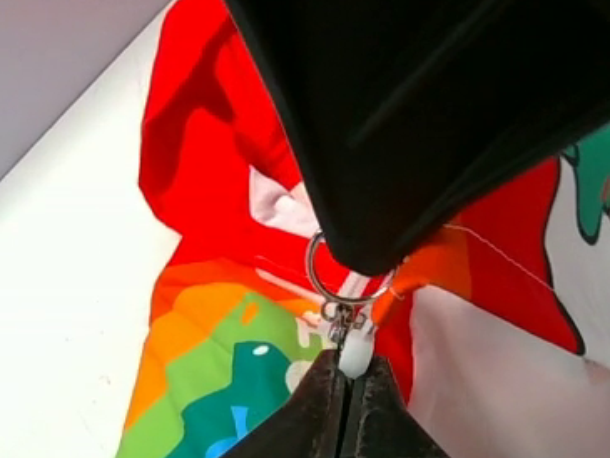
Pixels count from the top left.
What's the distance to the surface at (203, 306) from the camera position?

Approx. 413mm.

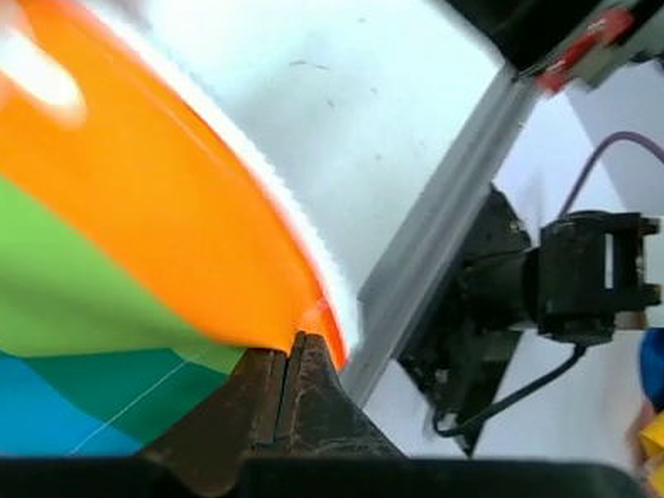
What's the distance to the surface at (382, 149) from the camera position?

Approx. 507mm.

